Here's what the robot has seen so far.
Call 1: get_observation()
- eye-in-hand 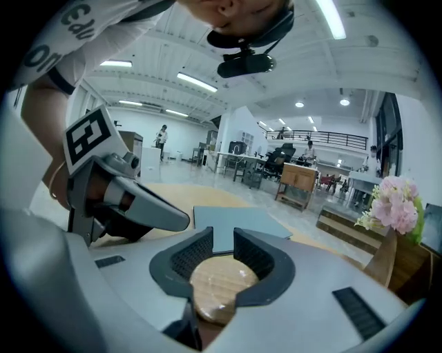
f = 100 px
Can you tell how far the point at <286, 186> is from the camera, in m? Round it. 2.1 m
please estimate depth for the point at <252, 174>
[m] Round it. 2.6 m
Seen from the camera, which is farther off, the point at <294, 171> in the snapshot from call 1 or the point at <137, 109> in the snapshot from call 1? the point at <137, 109> in the snapshot from call 1
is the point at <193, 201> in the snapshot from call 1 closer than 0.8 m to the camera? yes
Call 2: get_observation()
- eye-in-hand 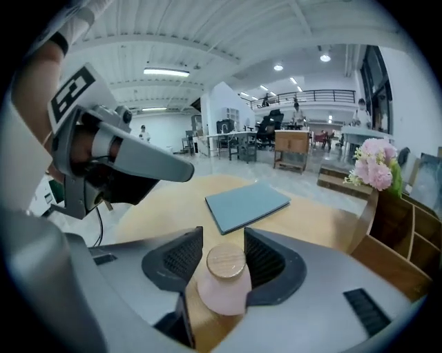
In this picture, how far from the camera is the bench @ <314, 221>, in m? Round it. 0.2 m
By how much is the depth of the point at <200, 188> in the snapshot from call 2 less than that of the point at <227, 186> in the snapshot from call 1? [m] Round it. 1.9 m
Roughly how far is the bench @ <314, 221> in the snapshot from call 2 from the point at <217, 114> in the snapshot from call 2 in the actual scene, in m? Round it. 4.6 m
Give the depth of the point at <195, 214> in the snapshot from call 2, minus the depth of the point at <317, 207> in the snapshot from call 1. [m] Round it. -1.3 m
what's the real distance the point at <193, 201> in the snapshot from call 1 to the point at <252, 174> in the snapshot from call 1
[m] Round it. 2.4 m
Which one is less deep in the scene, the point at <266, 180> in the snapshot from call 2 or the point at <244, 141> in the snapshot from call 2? the point at <266, 180> in the snapshot from call 2
